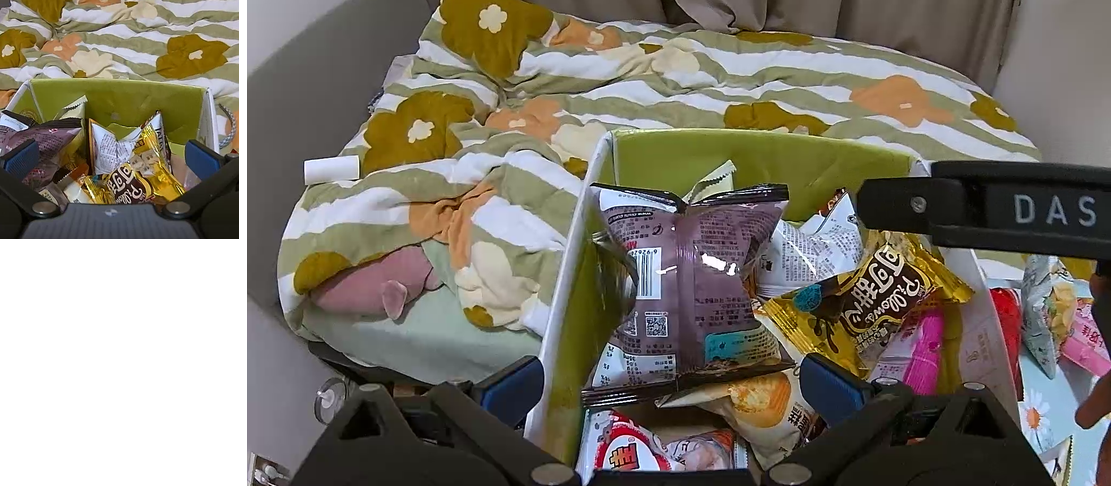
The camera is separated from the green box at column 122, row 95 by 290 millimetres.
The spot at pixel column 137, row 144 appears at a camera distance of 210 millimetres.
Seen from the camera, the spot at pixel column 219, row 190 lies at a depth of 69 millimetres.
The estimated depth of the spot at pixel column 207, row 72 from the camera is 637 millimetres.
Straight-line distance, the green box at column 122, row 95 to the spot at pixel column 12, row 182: 227 millimetres.
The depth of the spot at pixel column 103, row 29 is 921 millimetres.
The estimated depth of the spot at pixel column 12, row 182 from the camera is 74 millimetres.
